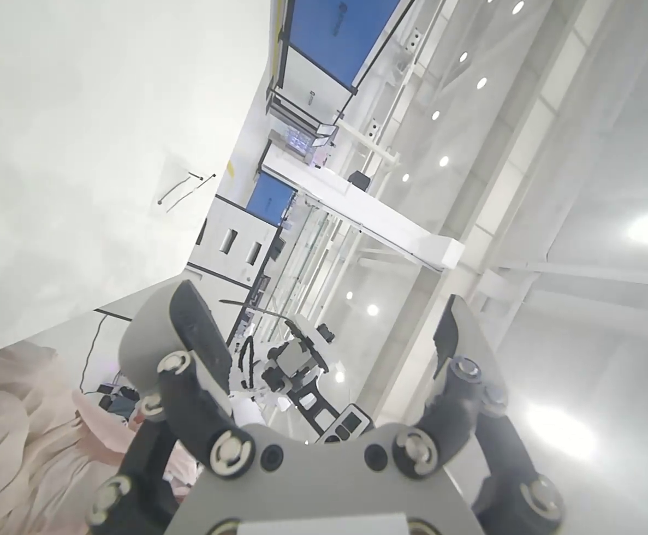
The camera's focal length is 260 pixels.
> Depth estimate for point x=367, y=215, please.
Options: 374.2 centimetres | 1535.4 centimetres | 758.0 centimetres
374.2 centimetres
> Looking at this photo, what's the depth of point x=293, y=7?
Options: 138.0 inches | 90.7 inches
90.7 inches
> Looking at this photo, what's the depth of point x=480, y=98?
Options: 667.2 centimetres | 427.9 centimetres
427.9 centimetres
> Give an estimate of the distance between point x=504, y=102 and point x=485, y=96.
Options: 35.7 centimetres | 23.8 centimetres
35.7 centimetres
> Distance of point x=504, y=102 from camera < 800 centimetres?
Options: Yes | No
Yes
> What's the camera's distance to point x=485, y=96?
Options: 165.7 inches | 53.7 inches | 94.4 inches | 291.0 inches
165.7 inches
